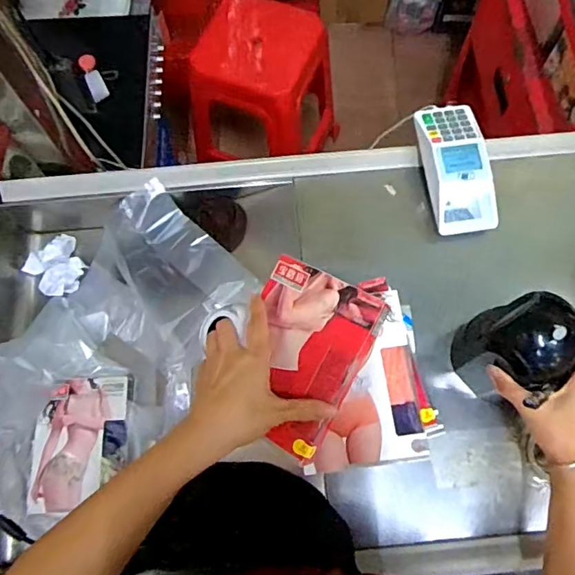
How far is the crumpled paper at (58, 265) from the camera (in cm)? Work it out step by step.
Endpoints: (21, 272), (74, 237)
True span ≈ 9.5 cm
Span in pixels = √((74 - 21)² + (272 - 237)²) = 64 px
Focal length ≈ 500 px
Distance from the camera = focal length · true span / span in pixels = 500 · 9.5 / 64 = 74.2 cm
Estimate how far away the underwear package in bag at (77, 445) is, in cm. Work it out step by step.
Endpoints: (77, 379), (65, 513)
True span ≈ 17.6 cm
Span in pixels = √((77 - 65)² + (513 - 379)²) = 135 px
Distance from the camera = focal length · true span / span in pixels = 500 · 17.6 / 135 = 65.2 cm
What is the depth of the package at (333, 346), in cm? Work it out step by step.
Endpoints: (344, 281), (266, 437)
True span ≈ 16.7 cm
Span in pixels = √((344 - 266)² + (437 - 281)²) = 174 px
Distance from the camera = focal length · true span / span in pixels = 500 · 16.7 / 174 = 48.0 cm
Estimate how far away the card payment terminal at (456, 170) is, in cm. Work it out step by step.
Endpoints: (442, 107), (471, 233)
True span ≈ 17.9 cm
Span in pixels = √((471 - 442)² + (233 - 107)²) = 129 px
Distance from the camera = focal length · true span / span in pixels = 500 · 17.9 / 129 = 69.4 cm
